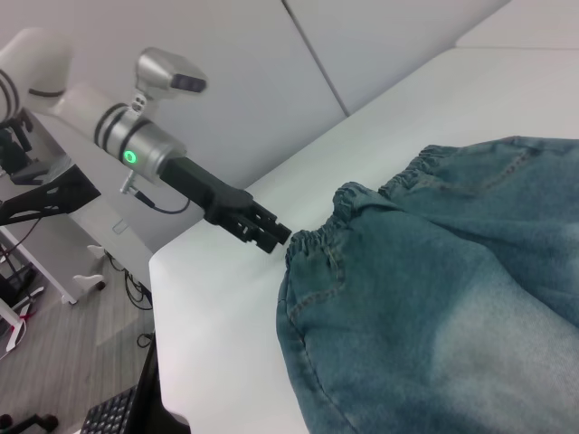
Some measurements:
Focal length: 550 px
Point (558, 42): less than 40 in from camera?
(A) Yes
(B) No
(A) Yes
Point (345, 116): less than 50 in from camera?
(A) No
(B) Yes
(B) Yes
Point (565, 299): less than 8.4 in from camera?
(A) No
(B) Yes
(A) No
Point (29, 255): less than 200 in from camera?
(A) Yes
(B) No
(A) Yes
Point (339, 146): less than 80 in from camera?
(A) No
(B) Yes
(B) Yes
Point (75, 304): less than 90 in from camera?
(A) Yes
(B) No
(B) No
